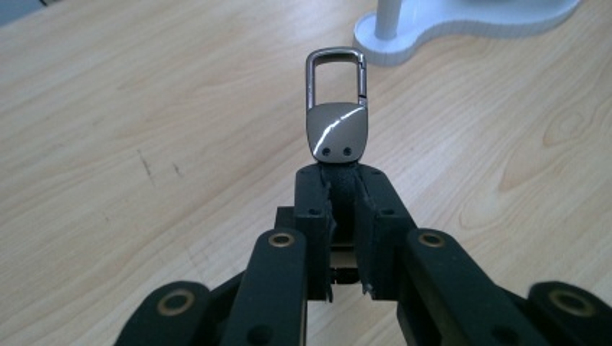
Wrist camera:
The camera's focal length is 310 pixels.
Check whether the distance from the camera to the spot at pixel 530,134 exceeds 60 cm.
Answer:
no
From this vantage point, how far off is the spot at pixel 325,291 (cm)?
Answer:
8.1
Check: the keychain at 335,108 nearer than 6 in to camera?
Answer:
yes
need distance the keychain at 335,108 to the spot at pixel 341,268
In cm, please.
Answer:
5.7
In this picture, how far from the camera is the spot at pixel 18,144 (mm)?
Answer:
277
